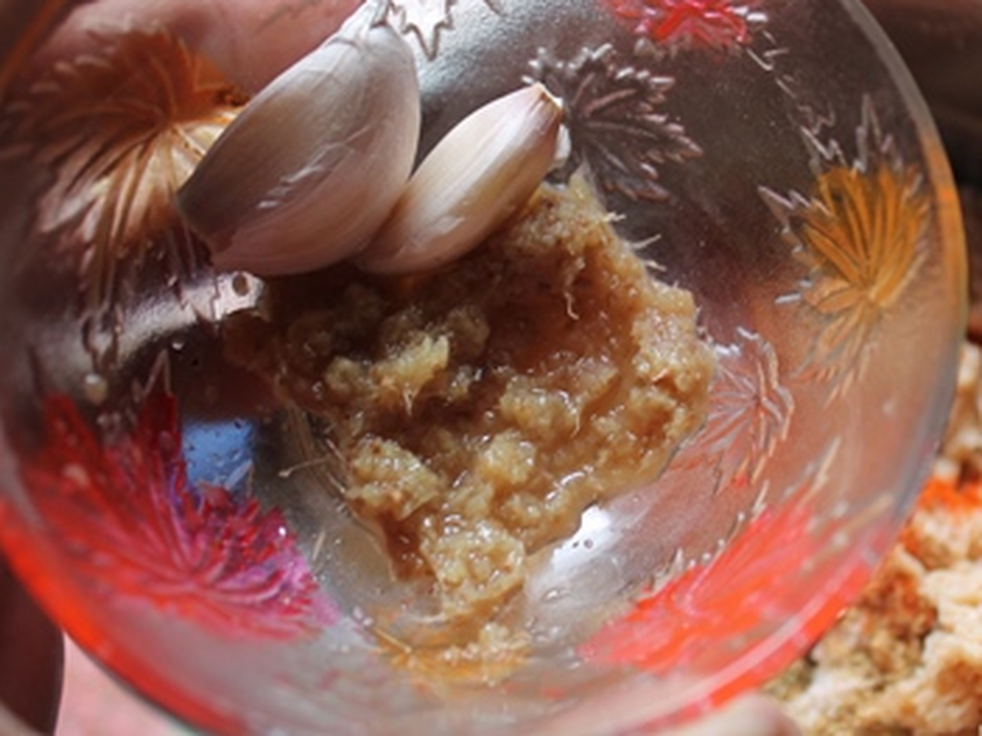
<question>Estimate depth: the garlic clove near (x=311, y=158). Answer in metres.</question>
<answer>Estimated at 0.190 m.</answer>
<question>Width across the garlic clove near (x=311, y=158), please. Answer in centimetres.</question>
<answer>It's about 1.7 cm across.</answer>
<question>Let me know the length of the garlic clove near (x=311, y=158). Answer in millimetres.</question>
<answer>27 mm end to end.</answer>
